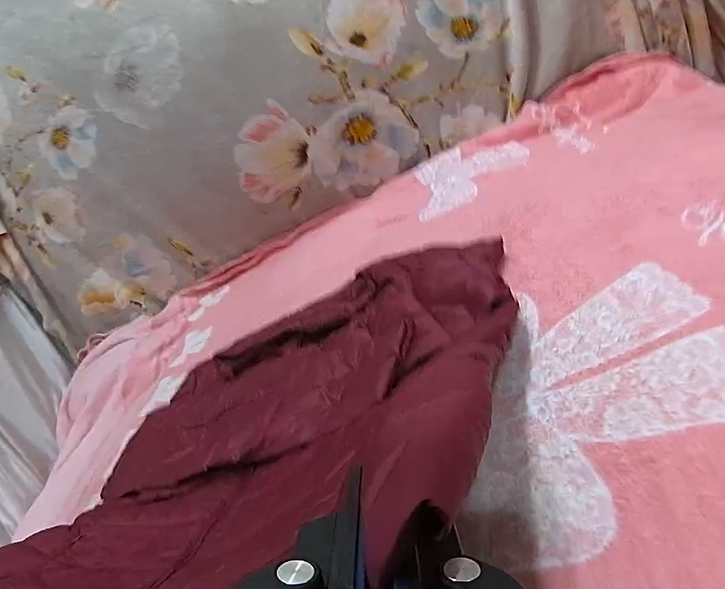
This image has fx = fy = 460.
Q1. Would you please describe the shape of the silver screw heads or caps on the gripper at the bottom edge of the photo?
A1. They are round.

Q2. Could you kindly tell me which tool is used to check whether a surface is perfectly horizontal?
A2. A spirit level

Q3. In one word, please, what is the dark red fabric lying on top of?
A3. Blanket

Q4. Quick check: how far is the pink blanket @ <711, 342> from the spot at <614, 504>?
A4. 5.4 inches

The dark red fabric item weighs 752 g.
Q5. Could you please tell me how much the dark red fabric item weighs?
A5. 752 g

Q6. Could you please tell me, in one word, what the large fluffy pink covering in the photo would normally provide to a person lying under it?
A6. Warmth

Q7. How far does the spot at <88, 340> sit from the spot at <714, 557>?
A7. 50.9 inches

